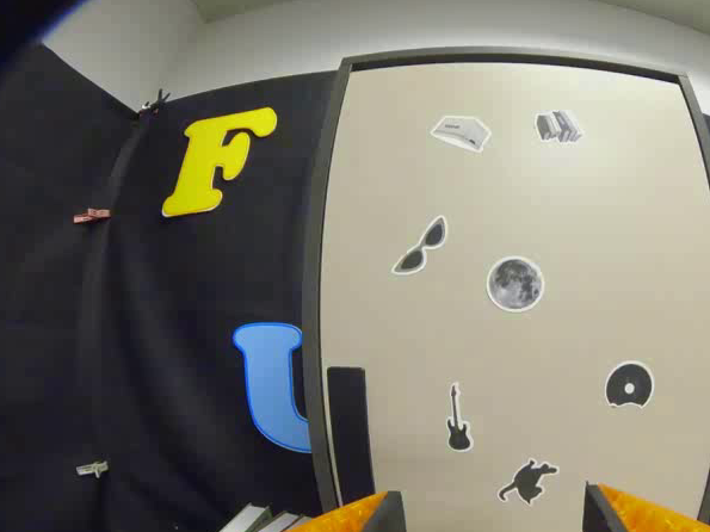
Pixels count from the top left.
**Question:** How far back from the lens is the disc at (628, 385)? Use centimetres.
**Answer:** roughly 24.2 cm

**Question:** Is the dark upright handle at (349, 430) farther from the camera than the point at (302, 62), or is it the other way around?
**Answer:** the point at (302, 62)

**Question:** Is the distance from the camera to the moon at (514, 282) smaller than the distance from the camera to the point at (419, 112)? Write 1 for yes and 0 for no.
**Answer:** 1

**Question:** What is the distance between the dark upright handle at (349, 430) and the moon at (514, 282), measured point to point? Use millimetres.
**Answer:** roughly 202 mm

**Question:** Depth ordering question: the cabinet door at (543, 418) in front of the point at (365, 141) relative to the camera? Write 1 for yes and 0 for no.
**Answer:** 1

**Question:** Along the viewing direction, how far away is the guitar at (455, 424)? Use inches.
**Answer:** roughly 11.3 in

